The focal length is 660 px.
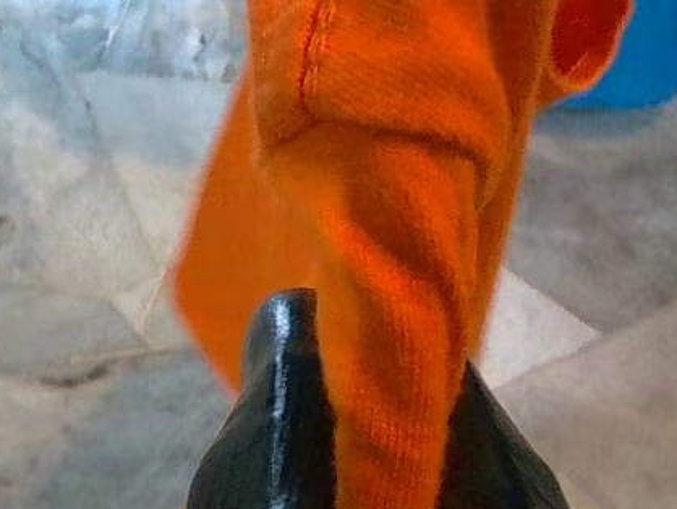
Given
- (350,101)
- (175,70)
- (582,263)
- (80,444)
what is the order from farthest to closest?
(175,70), (582,263), (80,444), (350,101)

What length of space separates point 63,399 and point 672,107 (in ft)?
3.046

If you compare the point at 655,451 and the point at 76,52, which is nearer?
the point at 655,451

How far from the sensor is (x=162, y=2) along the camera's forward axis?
1.084 metres

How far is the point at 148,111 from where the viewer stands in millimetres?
958

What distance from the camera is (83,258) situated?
2.717 feet

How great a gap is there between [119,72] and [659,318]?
839 millimetres

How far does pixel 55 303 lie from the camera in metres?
0.797

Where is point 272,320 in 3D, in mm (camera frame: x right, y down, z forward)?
(-8, 8, 75)

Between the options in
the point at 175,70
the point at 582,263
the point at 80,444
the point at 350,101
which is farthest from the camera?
the point at 175,70

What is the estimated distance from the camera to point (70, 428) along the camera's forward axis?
0.722 metres

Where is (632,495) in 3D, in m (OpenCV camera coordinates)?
(0.319, 0.262, 0.708)

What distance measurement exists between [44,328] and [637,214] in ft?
2.569

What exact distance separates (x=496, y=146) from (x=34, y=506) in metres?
0.761

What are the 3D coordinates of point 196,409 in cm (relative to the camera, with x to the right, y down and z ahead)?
(-16.4, 17.8, 73.7)

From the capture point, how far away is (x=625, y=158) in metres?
0.937

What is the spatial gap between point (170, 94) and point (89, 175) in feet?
0.585

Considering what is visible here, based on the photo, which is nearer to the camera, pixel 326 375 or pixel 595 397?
pixel 326 375

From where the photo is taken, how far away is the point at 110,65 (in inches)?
39.55

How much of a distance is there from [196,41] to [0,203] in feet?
1.287

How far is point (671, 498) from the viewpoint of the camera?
709 millimetres

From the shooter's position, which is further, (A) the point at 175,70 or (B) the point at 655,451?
(A) the point at 175,70

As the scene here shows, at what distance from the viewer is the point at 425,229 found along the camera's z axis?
0.057 metres
